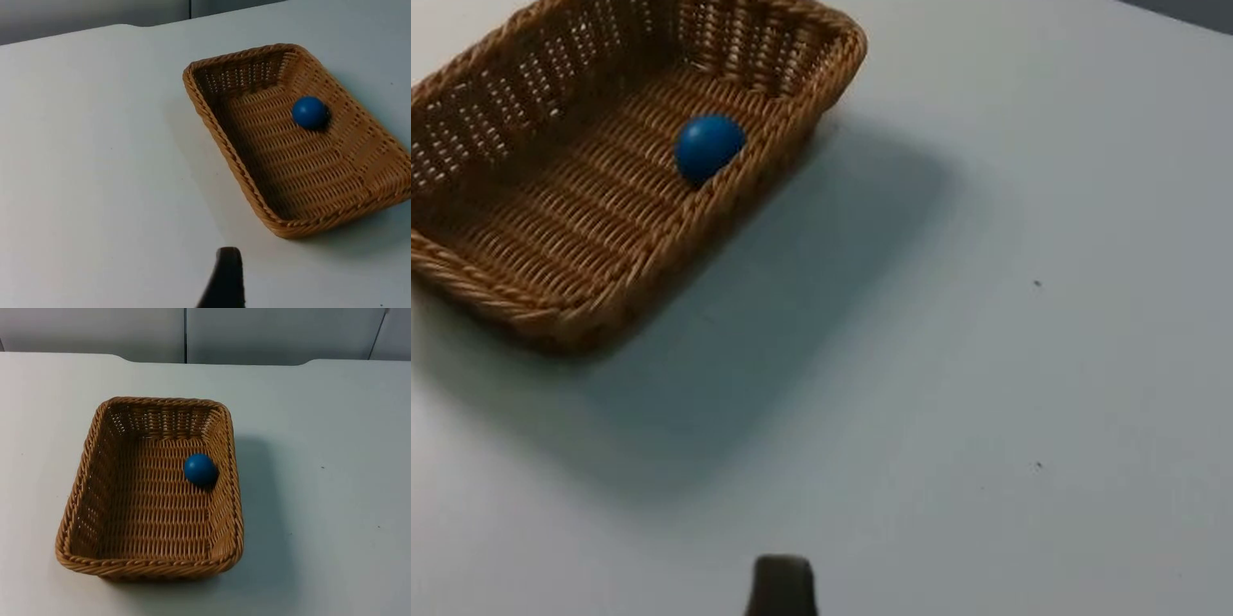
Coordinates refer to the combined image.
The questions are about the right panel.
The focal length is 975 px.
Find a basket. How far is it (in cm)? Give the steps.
Pixel: (593, 142)
Edges: (500, 28), (712, 243)
Span in the image = √((712 − 500)² + (243 − 28)²) = 302 px
Actual span ≈ 18.6 cm
Depth = focal length × actual span / span in the image = 975 × 18.6 / 302 = 60.0 cm
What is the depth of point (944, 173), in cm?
60.4
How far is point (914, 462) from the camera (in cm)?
46.8
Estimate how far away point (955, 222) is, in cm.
57.6
